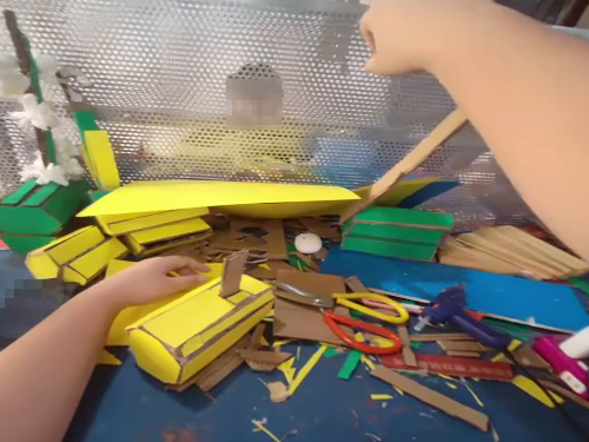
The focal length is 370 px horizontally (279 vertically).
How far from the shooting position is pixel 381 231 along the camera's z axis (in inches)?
25.29

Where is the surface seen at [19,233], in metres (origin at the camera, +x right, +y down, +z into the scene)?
(-0.410, 0.026, 0.519)

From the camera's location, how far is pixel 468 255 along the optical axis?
715 millimetres

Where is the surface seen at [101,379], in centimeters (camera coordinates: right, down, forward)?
(-20.1, 21.9, 35.2)

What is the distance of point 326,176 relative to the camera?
1184 millimetres

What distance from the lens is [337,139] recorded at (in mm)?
1199

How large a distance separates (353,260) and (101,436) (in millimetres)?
483

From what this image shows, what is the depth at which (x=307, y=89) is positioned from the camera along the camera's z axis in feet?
4.045

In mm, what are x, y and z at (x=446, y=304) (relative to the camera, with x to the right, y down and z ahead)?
(213, 158, 529)

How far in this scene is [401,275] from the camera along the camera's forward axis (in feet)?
2.036

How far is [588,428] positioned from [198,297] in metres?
0.442

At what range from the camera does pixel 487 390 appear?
1.366ft

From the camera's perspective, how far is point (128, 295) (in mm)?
396

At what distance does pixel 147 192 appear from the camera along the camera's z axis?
56.4 centimetres

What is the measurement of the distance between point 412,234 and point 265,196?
0.263 meters
